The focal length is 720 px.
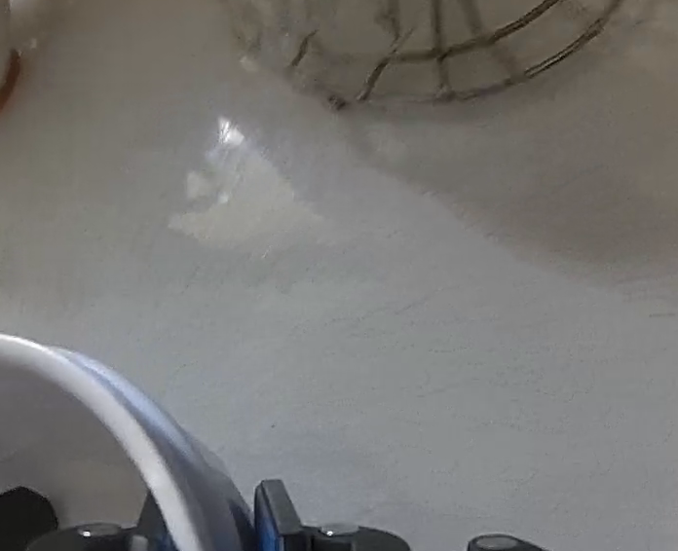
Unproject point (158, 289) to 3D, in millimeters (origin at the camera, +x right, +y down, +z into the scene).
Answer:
(-66, 5, 259)

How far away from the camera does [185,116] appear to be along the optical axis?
279 millimetres

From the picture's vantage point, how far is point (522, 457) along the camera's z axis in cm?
20.0

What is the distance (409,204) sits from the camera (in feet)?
0.774

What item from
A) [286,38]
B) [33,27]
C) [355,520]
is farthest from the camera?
[33,27]

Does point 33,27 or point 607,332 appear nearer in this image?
point 607,332

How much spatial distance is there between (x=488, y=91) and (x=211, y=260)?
0.114 metres

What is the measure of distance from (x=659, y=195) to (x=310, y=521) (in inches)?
5.83

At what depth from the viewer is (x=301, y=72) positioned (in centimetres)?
26.4

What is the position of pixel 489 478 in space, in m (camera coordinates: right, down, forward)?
(0.045, 0.058, 0.201)

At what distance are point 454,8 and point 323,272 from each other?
106mm

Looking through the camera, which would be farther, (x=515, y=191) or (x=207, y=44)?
(x=207, y=44)

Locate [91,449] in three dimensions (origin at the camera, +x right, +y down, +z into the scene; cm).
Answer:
(-6.2, 4.4, 17.0)

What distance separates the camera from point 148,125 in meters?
0.284

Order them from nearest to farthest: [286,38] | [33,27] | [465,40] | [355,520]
[355,520], [465,40], [286,38], [33,27]

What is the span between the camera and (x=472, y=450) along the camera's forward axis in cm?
20.6

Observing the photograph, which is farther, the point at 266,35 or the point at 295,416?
the point at 266,35

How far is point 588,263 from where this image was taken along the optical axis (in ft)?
0.690

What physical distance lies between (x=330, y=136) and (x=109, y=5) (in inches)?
5.79

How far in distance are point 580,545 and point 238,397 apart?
12.0cm

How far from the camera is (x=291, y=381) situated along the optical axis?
0.759ft

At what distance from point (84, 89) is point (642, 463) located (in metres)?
0.270

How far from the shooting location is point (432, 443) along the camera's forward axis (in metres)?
0.211
